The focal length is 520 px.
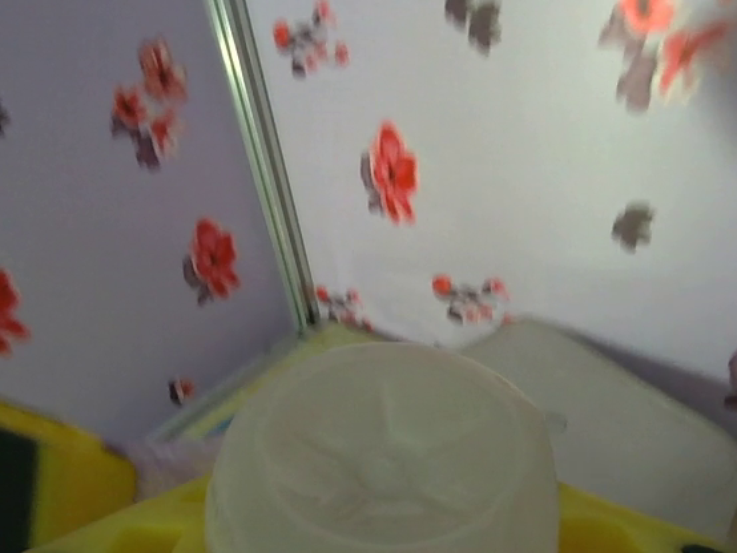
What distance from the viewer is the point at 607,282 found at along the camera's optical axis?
1.607ft

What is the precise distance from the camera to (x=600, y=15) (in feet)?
1.306

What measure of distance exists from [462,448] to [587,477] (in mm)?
374

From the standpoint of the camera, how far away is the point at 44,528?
0.152m

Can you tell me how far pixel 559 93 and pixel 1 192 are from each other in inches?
21.23

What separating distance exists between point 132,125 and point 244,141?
0.153 metres

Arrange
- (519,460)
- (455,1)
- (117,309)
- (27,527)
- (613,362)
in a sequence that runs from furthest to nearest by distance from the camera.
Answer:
(117,309) > (613,362) > (455,1) > (27,527) > (519,460)

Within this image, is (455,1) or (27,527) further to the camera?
(455,1)

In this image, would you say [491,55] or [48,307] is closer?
[491,55]

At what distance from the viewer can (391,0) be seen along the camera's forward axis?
1.659 feet

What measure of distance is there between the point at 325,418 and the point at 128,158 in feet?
2.005

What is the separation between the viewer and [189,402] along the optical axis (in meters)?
0.733

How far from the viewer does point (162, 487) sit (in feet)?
0.597

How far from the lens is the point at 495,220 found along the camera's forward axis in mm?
542

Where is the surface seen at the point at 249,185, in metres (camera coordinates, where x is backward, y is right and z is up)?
(-0.730, -0.168, 0.128)

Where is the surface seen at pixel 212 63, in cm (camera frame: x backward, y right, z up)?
(-64.9, -19.6, 26.7)

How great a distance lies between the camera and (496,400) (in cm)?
7.6

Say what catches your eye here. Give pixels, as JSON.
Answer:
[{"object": "clear held bottle", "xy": [381, 472]}]
